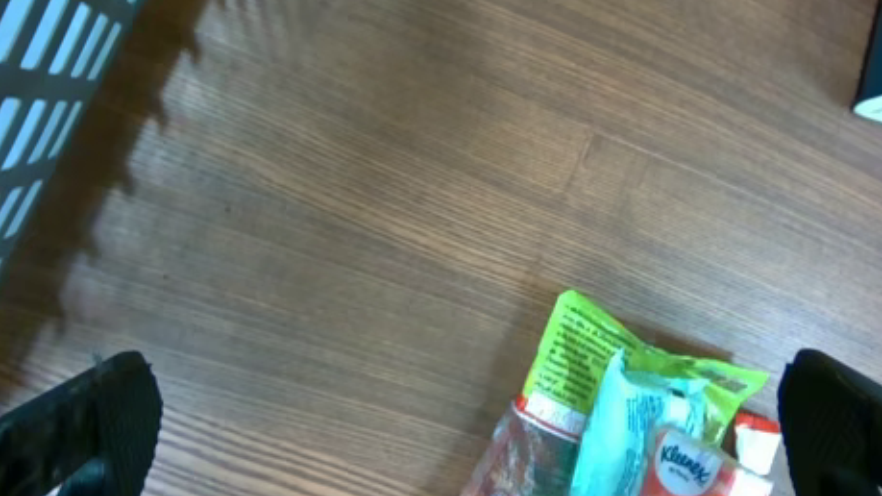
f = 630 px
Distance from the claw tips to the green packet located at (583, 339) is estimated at 25.6 cm.
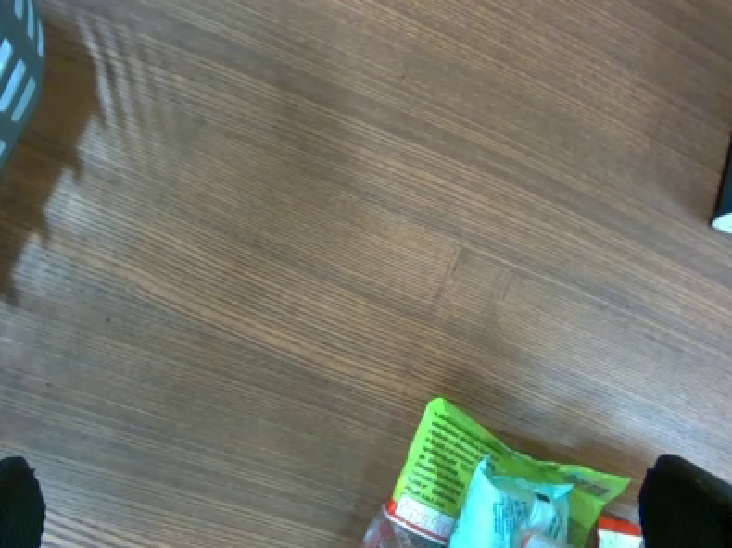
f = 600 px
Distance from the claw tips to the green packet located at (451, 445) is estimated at 25.6 cm.
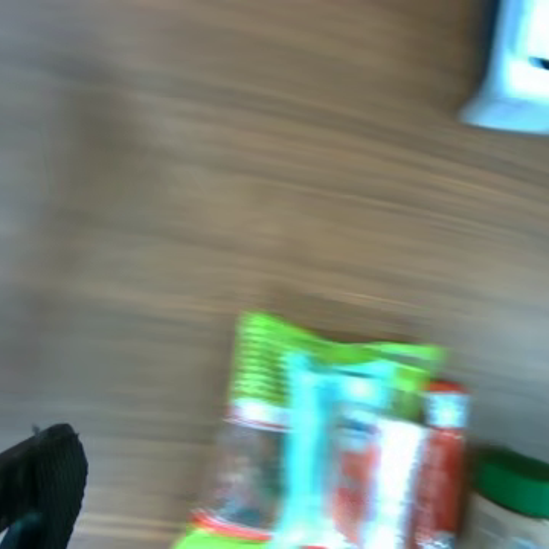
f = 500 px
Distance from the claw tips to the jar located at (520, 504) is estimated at 29.7 cm.
